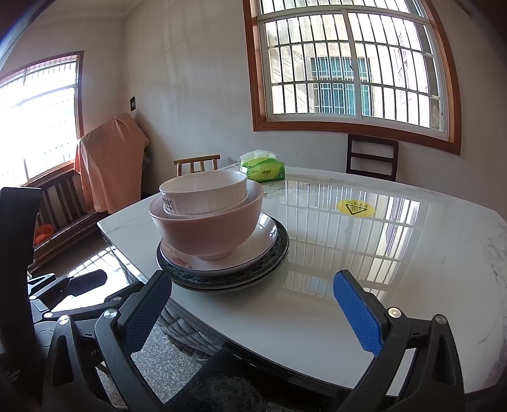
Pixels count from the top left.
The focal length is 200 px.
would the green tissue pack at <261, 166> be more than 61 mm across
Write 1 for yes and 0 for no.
1

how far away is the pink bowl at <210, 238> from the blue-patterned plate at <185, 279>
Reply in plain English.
As the crow flies, the blue-patterned plate at <185, 279> to the pink bowl at <210, 238> is 66 mm.

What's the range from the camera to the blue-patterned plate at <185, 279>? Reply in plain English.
The blue-patterned plate at <185, 279> sits 210 mm from the camera.

